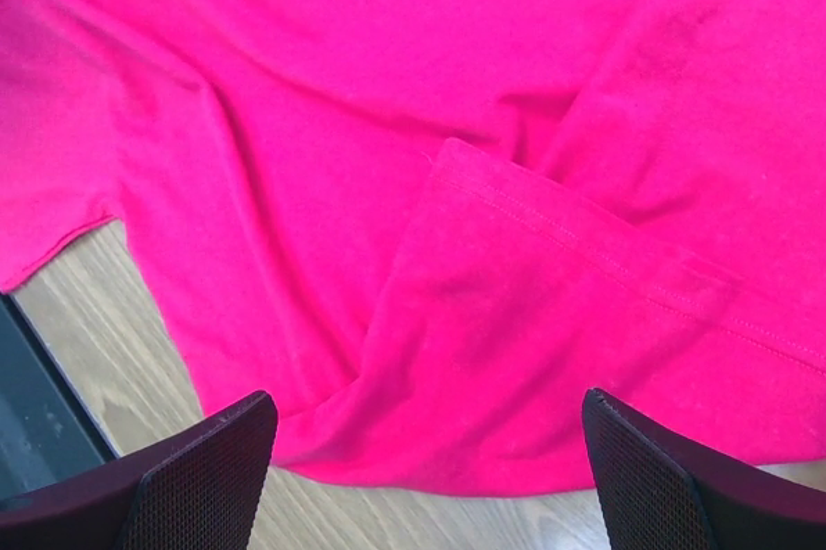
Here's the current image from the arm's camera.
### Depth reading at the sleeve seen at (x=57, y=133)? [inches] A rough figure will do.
14 inches

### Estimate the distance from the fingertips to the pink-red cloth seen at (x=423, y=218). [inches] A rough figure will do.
6 inches

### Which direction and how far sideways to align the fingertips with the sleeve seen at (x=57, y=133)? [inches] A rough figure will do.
left: 10 inches

